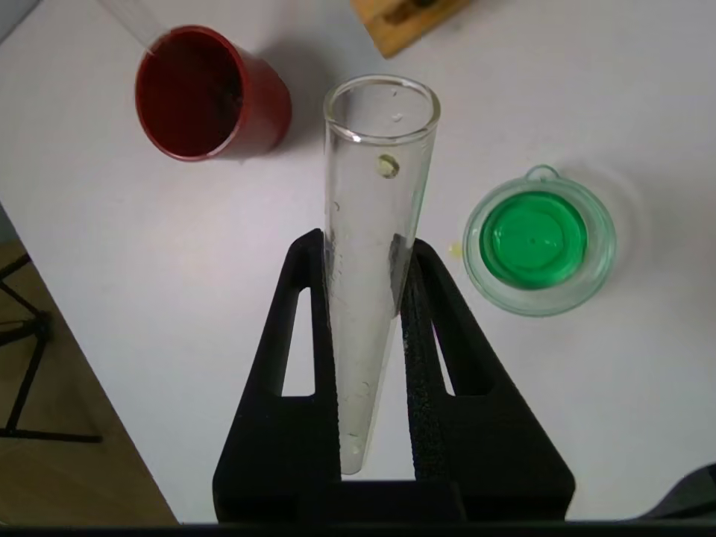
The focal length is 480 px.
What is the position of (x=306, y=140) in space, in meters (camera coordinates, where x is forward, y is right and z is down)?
(0.373, -0.040, -0.100)

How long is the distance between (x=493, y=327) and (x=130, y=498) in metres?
1.580

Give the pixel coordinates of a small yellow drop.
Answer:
[454,248]

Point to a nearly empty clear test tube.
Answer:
[374, 224]

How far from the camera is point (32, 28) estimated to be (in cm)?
41.3

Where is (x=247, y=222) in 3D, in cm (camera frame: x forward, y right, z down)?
(39.7, -9.3, -3.8)

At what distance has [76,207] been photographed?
0.436 metres

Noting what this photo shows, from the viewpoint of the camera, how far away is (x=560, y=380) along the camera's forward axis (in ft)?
1.186

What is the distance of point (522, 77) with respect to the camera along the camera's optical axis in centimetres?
33.1

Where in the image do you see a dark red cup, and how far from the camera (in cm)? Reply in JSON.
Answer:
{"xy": [271, 112], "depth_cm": 32.5}

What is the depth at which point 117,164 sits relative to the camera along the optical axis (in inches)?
16.41

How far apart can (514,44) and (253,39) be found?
193mm

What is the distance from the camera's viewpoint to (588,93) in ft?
1.062

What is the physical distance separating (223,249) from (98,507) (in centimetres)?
160.4

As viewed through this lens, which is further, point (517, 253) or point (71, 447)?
point (71, 447)

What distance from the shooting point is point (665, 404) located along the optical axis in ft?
1.140

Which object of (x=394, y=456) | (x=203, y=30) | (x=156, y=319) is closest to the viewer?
(x=203, y=30)

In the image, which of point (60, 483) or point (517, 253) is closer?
point (517, 253)

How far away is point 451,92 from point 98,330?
39.0 cm

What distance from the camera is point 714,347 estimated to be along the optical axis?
334 mm

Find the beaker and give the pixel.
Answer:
[603,253]
